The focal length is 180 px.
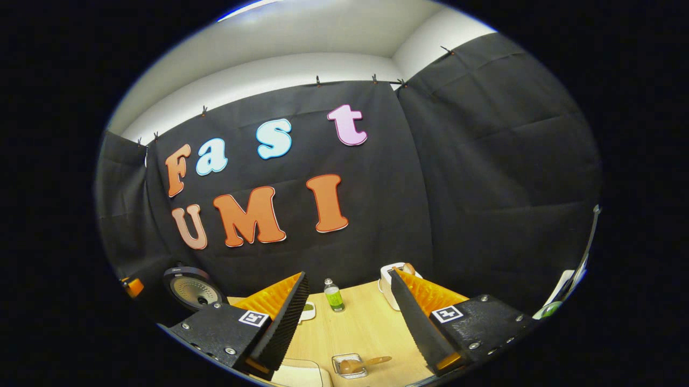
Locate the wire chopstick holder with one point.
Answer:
[344, 366]

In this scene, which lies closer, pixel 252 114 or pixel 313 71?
pixel 252 114

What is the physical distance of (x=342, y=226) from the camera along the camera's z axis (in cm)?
86.8

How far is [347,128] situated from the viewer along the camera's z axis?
867 millimetres

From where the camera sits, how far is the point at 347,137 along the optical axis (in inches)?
34.11

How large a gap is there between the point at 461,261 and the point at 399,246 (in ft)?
1.23

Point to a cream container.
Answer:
[296, 374]

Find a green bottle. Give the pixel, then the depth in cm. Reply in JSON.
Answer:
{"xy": [334, 295], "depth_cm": 58.2}

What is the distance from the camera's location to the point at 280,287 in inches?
4.42

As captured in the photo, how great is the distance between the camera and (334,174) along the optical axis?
2.821ft

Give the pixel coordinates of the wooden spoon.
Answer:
[371,362]

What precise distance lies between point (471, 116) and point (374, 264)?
102.2 centimetres

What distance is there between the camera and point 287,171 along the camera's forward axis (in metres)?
0.81

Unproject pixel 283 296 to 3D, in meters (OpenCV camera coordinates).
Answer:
(-0.046, 0.084, 0.100)

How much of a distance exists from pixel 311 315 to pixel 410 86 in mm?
1555

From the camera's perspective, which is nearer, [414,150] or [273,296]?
[273,296]

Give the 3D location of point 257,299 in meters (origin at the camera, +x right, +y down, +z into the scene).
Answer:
(-0.061, 0.080, 0.086)

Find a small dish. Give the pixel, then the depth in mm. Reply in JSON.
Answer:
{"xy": [308, 313], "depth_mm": 602}

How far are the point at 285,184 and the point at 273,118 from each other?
17.41 inches

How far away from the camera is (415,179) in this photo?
2.991 ft

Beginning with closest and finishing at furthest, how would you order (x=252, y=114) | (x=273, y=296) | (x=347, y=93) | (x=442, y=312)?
(x=442, y=312)
(x=273, y=296)
(x=252, y=114)
(x=347, y=93)

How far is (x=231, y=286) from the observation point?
75.0cm
